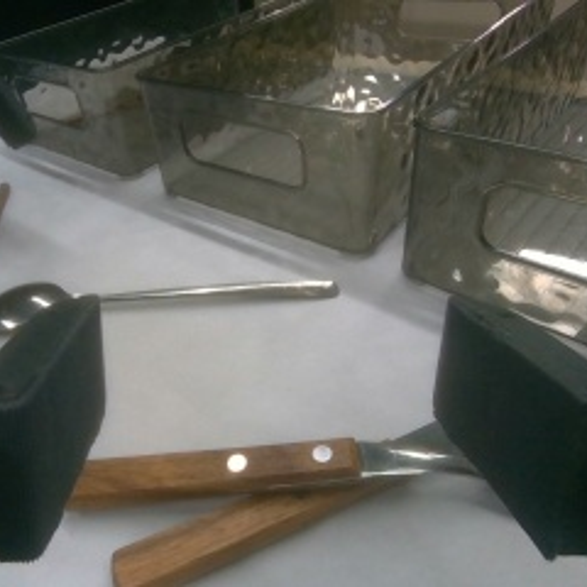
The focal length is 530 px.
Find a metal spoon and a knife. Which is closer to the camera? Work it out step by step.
Metal spoon: at (8, 311), depth ≈ 27.3 cm
Knife: at (275, 468), depth ≈ 16.3 cm
Depths: 16.3 < 27.3
Closer: knife
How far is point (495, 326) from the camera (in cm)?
8.9
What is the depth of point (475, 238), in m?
0.215
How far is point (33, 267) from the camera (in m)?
0.304
